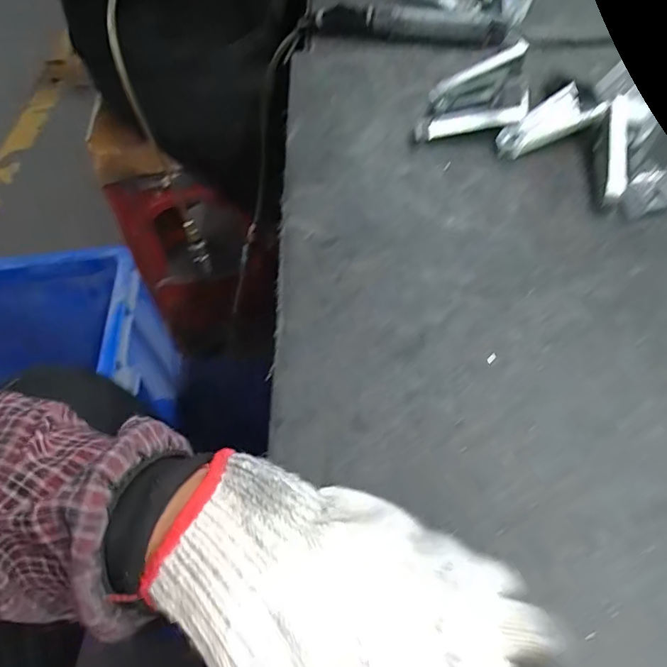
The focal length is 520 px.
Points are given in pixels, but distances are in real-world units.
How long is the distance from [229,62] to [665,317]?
0.51m

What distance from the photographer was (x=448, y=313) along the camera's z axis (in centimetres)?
36.0

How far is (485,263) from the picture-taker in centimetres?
38.3

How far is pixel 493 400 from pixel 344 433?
0.10 metres

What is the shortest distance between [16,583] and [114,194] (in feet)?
2.76

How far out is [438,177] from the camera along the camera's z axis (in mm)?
435

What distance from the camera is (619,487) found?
292 mm

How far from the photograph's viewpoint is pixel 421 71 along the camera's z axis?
52.7 centimetres

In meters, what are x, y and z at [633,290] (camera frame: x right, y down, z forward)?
(0.214, -0.031, 0.370)

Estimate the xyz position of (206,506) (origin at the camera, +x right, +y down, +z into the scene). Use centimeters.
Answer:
(-4.7, 6.3, 19.0)

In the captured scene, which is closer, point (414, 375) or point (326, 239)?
point (414, 375)

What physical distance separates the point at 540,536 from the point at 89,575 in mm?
219

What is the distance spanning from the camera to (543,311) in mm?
360

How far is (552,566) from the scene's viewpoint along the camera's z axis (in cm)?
26.7

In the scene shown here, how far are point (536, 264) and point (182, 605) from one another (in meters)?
0.32

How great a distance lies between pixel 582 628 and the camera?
0.25 m

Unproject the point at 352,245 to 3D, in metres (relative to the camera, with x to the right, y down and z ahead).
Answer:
(0.014, -0.067, 0.395)

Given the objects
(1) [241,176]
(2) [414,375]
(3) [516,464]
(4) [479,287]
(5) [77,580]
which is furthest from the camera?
(1) [241,176]

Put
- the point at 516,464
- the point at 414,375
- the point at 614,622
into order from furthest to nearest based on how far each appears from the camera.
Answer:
the point at 414,375, the point at 516,464, the point at 614,622

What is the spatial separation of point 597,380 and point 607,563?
4.42 inches

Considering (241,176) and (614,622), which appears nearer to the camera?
(614,622)

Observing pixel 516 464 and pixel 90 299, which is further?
pixel 90 299

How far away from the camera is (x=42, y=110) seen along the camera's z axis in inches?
64.24
